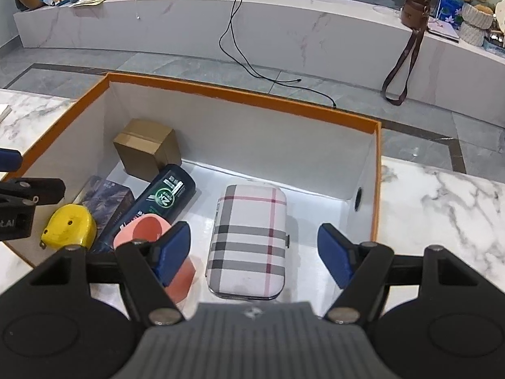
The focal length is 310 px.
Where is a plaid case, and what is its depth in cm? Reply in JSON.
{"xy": [245, 266], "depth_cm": 21.9}
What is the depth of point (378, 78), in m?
1.16
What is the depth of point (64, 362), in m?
0.04
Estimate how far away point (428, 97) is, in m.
1.12
